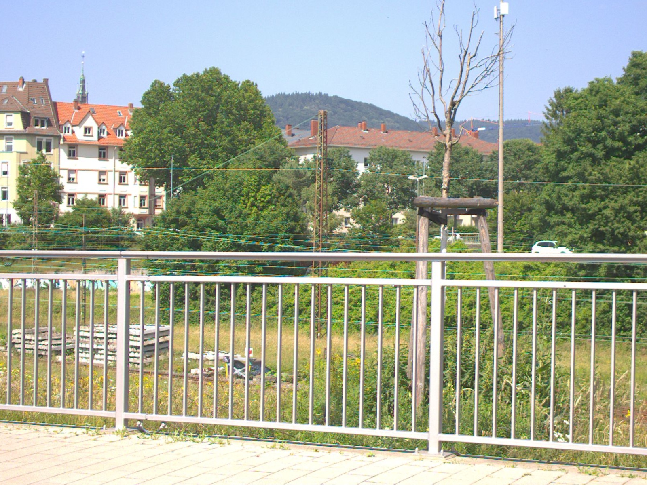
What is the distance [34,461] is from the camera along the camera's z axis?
904cm

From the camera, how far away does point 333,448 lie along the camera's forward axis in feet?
32.3

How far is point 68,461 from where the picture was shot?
9091 mm

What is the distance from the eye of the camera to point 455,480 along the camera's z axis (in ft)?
27.2

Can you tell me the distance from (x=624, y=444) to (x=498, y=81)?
10.8 ft

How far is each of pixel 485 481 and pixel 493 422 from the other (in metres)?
1.59

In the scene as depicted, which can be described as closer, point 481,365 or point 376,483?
point 376,483

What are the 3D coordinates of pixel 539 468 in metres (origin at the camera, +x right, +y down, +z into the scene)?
(1.38, 1.43, 8.84)

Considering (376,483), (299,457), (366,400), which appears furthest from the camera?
(366,400)

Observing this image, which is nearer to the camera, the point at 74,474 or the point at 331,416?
the point at 74,474

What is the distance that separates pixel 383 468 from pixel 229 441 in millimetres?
1590

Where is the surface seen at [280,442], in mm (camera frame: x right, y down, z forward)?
(-324, 1492, 10422)

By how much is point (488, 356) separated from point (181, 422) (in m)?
2.58

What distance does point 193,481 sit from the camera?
835 cm

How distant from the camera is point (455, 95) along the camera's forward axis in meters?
11.2

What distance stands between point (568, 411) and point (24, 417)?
4380mm

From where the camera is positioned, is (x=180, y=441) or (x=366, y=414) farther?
(x=366, y=414)

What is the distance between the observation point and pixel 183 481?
27.3ft

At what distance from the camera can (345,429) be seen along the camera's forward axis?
10156 millimetres

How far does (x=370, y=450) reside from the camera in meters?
9.76

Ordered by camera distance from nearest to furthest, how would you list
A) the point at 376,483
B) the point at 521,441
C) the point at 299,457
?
the point at 376,483 < the point at 299,457 < the point at 521,441

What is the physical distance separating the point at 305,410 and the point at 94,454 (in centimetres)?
244

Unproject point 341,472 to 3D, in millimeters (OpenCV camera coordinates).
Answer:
(110, 1420, 8611)
